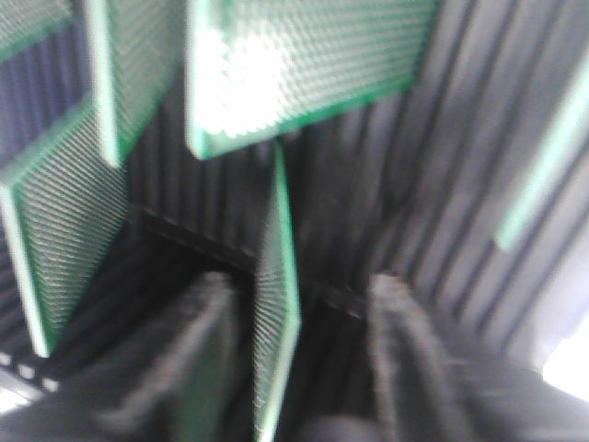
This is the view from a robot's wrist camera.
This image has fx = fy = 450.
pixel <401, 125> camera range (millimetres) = 135
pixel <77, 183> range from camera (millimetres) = 142
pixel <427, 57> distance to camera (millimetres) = 122
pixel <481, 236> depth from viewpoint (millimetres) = 142
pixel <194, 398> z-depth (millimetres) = 77
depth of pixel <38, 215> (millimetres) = 120
